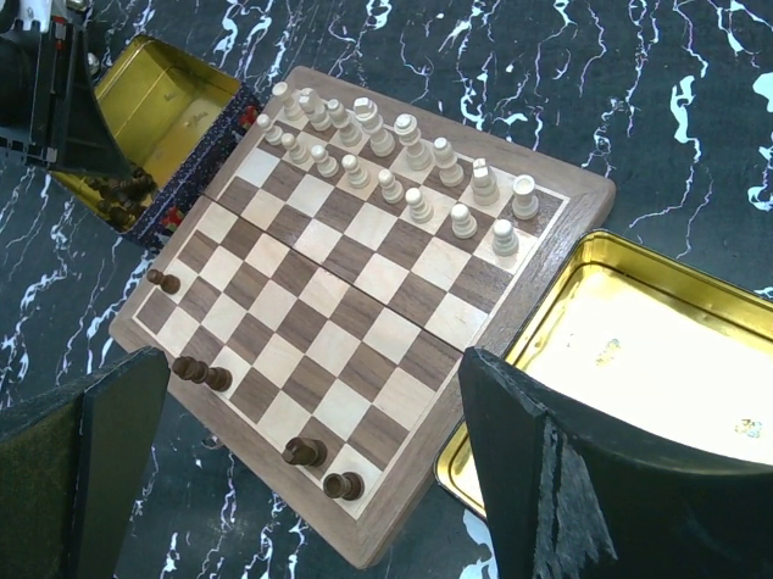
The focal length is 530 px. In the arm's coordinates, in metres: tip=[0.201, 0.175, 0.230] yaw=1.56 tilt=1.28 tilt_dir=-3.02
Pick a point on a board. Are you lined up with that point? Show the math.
Board: pixel (338, 299)
Where the gripper would land if lowered vertically: (450, 436)
Gap right in the image ≈ -0.070 m
Gap up in the image ≈ 0.098 m
Image right, in the arm's axes = (cos(yaw), sin(yaw)) = (cos(1.56), sin(1.56)) = (0.011, 1.000)
Image up, in the arm's axes = (-sin(yaw), cos(yaw)) = (-1.000, 0.011)
Move = gap right × image right + gap up × image up = -0.070 × (0.011, 1.000) + 0.098 × (-1.000, 0.011) = (-0.099, -0.069) m
Goal = tip + move = (0.201, 0.175) + (-0.099, -0.069) = (0.102, 0.106) m
Length of the move = √((-0.099)² + (-0.069)²) = 0.121 m
Lined up (within 0.02 m)? 0.121 ≥ 0.02, so no
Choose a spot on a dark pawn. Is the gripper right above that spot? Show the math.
Dark pawn: pixel (341, 484)
Where the gripper would land if lowered vertically: (450, 436)
Gap right in the image ≈ -0.058 m
Gap up in the image ≈ -0.027 m
Image right, in the arm's axes = (cos(yaw), sin(yaw)) = (cos(1.56), sin(1.56)) = (0.011, 1.000)
Image up, in the arm's axes = (-sin(yaw), cos(yaw)) = (-1.000, 0.011)
Move = gap right × image right + gap up × image up = -0.058 × (0.011, 1.000) + (-0.027) × (-1.000, 0.011) = (0.026, -0.058) m
Goal = tip + move = (0.201, 0.175) + (0.026, -0.058) = (0.227, 0.117) m
Length of the move = √(0.026² + (-0.058)²) = 0.064 m
Lined up (within 0.02 m)? 0.064 ≥ 0.02, so no
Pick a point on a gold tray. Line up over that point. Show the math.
Gold tray: pixel (711, 366)
Where the gripper would land if lowered vertically: (450, 436)
Gap right in the image ≈ 0.147 m
Gap up in the image ≈ 0.033 m
Image right, in the arm's axes = (cos(yaw), sin(yaw)) = (cos(1.56), sin(1.56)) = (0.011, 1.000)
Image up, in the arm's axes = (-sin(yaw), cos(yaw)) = (-1.000, 0.011)
Move = gap right × image right + gap up × image up = 0.147 × (0.011, 1.000) + 0.033 × (-1.000, 0.011) = (-0.031, 0.147) m
Goal = tip + move = (0.201, 0.175) + (-0.031, 0.147) = (0.170, 0.322) m
Length of the move = √((-0.031)² + 0.147²) = 0.150 m
Lined up already (within 0.02 m)? 0.150 ≥ 0.02, so no
